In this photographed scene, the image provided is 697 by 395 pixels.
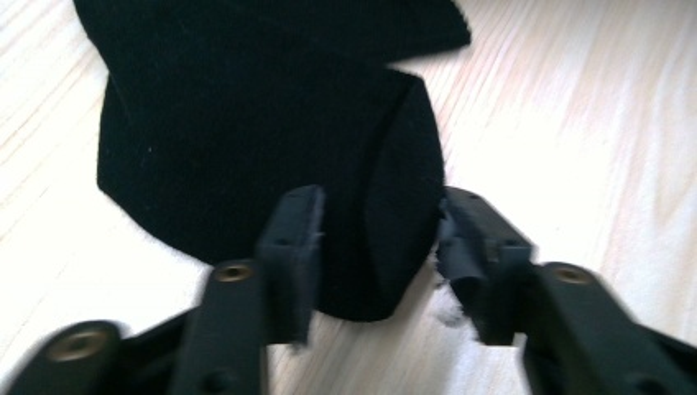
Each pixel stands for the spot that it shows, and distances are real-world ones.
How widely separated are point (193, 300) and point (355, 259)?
2.09 inches

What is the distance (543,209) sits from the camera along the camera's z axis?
124mm

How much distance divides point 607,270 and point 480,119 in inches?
2.65

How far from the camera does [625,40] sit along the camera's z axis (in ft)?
0.493

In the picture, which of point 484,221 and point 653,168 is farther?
point 653,168

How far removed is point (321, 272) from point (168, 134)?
0.059 meters

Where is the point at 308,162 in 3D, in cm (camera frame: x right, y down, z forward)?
(-1.2, -1.0, 10.2)

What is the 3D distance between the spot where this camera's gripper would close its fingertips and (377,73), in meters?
0.049

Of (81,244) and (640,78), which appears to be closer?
(81,244)

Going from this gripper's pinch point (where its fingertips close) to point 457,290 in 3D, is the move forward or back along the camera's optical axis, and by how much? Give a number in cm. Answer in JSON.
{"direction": "back", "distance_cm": 3.3}

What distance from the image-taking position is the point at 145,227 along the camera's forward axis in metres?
0.113

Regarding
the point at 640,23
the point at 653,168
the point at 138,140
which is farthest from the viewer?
the point at 640,23

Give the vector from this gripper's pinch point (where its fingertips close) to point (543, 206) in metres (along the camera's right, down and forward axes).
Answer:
(0.059, -0.004, 0.011)

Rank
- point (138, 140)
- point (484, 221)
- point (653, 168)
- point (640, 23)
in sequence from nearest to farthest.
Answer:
point (484, 221) → point (138, 140) → point (653, 168) → point (640, 23)

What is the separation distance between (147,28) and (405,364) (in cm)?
13.6

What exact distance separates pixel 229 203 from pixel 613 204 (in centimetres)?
13.1

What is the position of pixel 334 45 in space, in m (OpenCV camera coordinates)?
(-0.005, -0.053, 0.125)

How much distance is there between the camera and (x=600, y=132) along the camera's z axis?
13.5 cm

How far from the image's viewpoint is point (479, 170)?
0.128 meters

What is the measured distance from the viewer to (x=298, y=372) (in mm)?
104

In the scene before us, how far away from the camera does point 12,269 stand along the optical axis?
107mm

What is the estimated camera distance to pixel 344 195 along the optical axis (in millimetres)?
99

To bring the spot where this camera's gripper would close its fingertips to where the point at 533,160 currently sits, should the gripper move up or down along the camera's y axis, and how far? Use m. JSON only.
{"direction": "up", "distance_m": 0.021}

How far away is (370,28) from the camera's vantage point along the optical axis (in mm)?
140

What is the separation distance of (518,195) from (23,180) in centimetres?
16.7

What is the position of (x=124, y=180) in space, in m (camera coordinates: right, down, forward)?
(-0.073, -0.006, 0.115)

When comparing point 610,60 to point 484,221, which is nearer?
point 484,221
